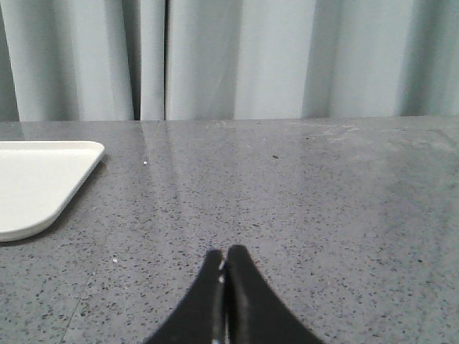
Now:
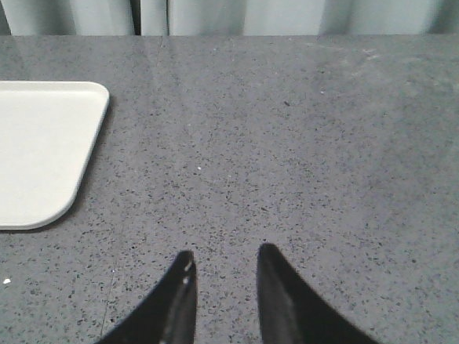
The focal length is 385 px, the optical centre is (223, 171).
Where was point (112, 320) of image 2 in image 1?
[83, 315]
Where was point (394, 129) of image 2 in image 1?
[381, 171]
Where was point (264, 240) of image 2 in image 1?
[254, 247]
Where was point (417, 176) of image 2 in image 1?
[410, 200]
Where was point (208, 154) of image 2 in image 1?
[198, 189]
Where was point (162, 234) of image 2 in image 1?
[147, 245]
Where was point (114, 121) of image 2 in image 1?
[107, 169]
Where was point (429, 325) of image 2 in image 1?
[449, 312]
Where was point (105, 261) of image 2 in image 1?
[82, 266]
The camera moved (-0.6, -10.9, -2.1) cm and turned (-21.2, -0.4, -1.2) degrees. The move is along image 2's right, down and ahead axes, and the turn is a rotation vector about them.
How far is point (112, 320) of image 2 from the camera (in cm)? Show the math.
Match in image 1: (83, 315)
Lens distortion: small
With the camera's turn undone = (83, 315) rotated by (21.2, 0.4, 1.2) degrees = (93, 164)
Disparity in y = 164 − 320 = -156 px
Pixels from centre = 164 − 171 = -7 px
Depth = (focal length × move down − pixels from centre × move ahead) ÷ disparity = (385 × (-10.9) − (-7) × (-2.1)) ÷ (-156) = (-4196.5 − 14.7) ÷ (-156) = -4211.2 ÷ (-156) = 27.0 cm
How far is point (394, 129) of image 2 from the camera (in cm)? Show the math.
Match in image 1: (381, 171)
Lens distortion: small
With the camera's turn undone = (381, 171) rotated by (21.2, 0.4, 1.2) degrees = (397, 25)
Disparity in y = 25 − 129 = -104 px
Pixels from centre = 25 − 171 = -146 px
Depth = (focal length × move down − pixels from centre × move ahead) ÷ disparity = (385 × (-10.9) − (-146) × (-2.1)) ÷ (-104) = (-4196.5 − 306.6) ÷ (-104) = -4503.1 ÷ (-104) = 43.3 cm
